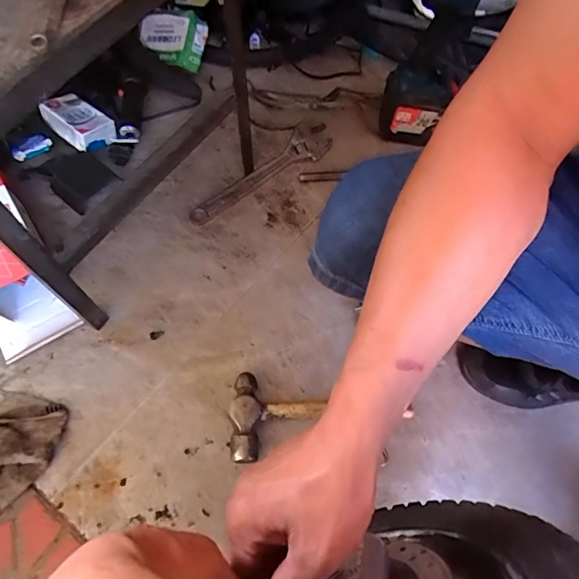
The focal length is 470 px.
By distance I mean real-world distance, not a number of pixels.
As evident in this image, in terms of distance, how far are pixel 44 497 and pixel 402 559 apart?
42.8cm

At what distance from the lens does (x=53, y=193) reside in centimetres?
74.7

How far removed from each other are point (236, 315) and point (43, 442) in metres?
0.291

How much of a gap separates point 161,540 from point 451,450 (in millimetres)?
466

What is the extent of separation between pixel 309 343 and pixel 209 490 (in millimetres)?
230

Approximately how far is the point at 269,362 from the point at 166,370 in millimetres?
141

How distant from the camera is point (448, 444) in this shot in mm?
615

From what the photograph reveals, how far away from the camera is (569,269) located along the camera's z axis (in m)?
0.376

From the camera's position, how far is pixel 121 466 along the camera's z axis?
58.0cm

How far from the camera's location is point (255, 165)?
0.785 metres

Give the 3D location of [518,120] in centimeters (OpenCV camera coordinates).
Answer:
(14.5, -10.7, 29.6)

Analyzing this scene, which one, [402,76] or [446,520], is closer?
[446,520]

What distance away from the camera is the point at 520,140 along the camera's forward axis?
302 millimetres

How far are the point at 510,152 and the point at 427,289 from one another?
104mm

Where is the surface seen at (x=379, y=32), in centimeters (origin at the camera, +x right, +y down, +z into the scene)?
(18.2, -52.3, 94.6)

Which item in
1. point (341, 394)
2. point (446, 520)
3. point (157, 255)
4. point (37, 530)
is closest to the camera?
point (341, 394)

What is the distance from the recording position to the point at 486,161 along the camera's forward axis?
0.307 m

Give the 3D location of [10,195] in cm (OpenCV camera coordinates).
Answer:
(-40.2, -13.5, 67.2)

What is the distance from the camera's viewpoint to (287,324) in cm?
68.1

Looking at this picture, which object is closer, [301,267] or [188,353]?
[188,353]

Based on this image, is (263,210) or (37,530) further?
(263,210)

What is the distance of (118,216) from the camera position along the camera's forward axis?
1.799ft

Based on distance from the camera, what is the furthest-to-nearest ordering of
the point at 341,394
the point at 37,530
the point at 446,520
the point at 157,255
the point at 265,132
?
the point at 265,132 → the point at 157,255 → the point at 37,530 → the point at 446,520 → the point at 341,394
